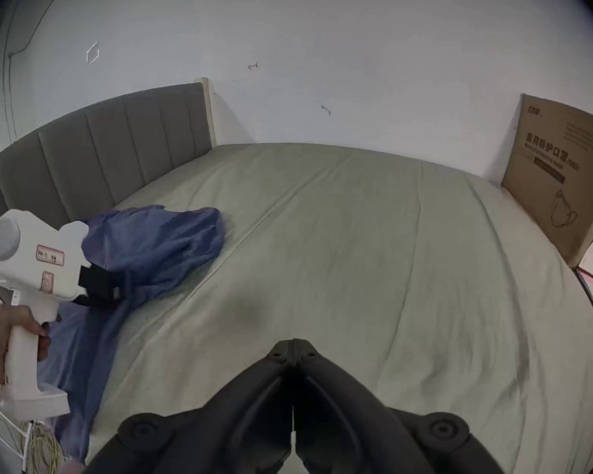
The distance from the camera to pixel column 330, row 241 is 35.8 cm.
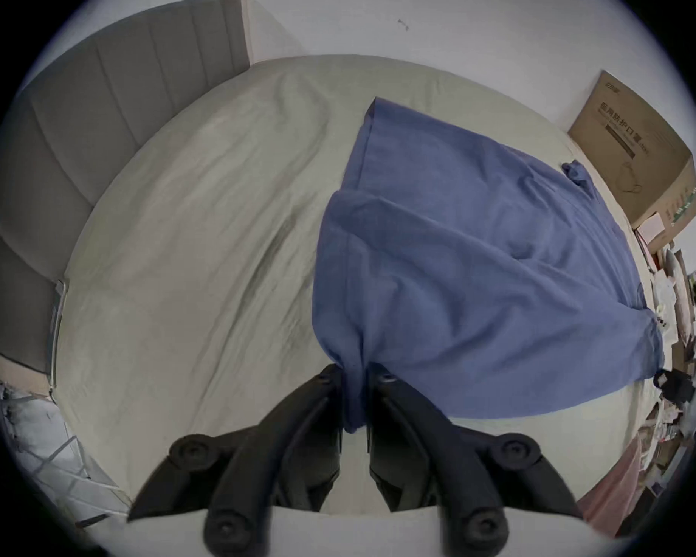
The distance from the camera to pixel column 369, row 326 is 13.6 cm.
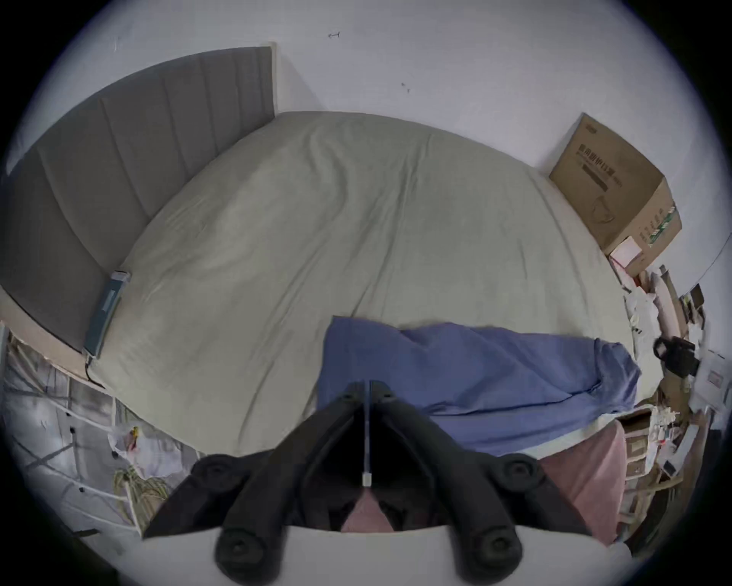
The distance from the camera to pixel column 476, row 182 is 50.2 cm.
